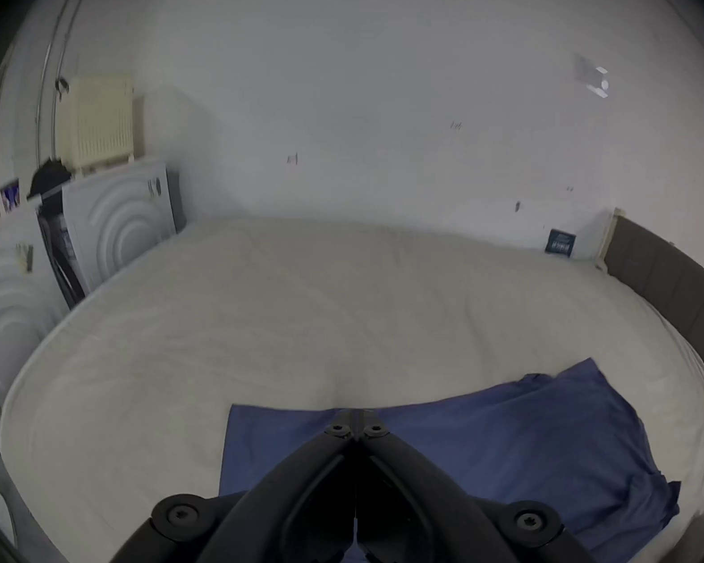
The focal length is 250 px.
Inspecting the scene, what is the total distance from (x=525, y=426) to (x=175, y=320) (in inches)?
24.36

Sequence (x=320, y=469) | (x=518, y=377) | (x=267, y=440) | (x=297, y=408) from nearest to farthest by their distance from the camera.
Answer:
(x=320, y=469) → (x=267, y=440) → (x=297, y=408) → (x=518, y=377)

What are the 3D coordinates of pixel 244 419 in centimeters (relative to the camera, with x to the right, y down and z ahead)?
(-13.7, 17.1, 27.1)

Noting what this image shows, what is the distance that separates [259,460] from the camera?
0.228 metres

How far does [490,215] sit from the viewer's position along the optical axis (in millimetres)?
979

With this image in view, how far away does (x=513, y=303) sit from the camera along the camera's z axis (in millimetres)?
544

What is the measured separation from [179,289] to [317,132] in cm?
77.5

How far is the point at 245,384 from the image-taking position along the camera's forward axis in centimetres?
31.7

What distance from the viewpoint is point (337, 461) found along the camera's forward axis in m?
0.069

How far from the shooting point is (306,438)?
0.259 metres

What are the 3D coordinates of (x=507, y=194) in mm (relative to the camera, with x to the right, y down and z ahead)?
(661, -386, 921)

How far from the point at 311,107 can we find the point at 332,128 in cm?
12.8

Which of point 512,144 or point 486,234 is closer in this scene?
point 512,144

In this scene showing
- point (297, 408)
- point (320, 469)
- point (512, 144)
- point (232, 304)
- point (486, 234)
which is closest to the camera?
point (320, 469)

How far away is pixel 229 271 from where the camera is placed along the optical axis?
23.23 inches

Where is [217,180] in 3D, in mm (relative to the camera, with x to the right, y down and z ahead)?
(-629, -479, 1033)

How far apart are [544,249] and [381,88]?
1.027 m

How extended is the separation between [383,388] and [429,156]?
0.902m

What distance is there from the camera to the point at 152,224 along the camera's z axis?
86.5 cm

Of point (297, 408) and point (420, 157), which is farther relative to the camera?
point (420, 157)

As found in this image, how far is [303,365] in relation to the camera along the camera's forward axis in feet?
1.173

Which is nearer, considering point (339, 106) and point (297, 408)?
point (297, 408)

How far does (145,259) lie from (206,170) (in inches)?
23.03
